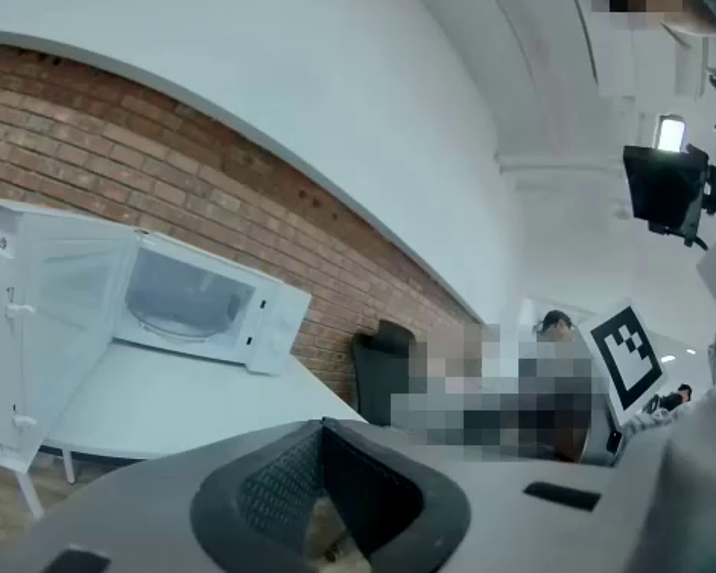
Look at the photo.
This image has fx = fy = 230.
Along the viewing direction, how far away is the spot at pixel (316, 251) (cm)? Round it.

100

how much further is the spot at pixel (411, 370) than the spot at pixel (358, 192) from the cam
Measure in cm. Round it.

44

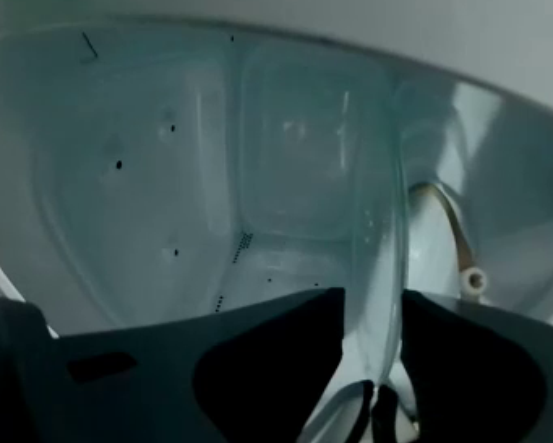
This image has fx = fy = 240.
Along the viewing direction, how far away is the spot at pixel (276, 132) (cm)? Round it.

29

